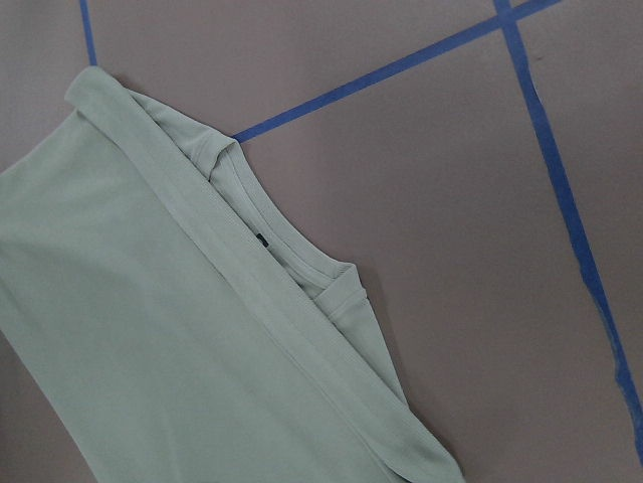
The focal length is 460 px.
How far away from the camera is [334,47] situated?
38.8cm

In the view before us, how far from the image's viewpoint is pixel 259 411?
1.283 feet

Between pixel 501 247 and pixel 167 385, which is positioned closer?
pixel 501 247

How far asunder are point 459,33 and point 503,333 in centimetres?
22.1

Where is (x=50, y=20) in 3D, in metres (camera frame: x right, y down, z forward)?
(-0.319, -0.257, 0.542)

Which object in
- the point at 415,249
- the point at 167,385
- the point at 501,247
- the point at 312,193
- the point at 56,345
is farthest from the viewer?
the point at 56,345

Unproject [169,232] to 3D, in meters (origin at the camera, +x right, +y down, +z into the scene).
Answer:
(-0.148, -0.007, 0.447)

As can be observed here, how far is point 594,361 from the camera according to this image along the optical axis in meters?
0.30

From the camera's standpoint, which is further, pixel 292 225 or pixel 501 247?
pixel 292 225

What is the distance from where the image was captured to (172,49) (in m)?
0.46

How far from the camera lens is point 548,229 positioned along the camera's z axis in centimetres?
31.4

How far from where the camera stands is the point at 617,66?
0.30 m

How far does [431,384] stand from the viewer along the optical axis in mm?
339

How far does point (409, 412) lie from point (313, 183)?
193mm

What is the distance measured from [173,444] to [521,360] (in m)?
0.31

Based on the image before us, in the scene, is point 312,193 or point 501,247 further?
point 312,193

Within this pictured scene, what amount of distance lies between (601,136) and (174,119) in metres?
0.36

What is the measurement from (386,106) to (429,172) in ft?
0.21

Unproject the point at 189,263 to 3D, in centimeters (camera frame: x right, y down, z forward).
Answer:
(-12.5, 2.2, 43.5)

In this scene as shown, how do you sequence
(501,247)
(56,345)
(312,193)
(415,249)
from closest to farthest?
(501,247) → (415,249) → (312,193) → (56,345)

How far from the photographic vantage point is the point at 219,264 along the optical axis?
16.52 inches

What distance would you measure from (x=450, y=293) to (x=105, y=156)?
0.38 m

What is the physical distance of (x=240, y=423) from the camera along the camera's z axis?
0.40 metres
